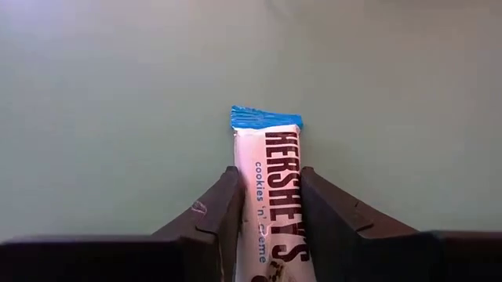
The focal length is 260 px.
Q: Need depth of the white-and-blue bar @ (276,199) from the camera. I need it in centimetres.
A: 11
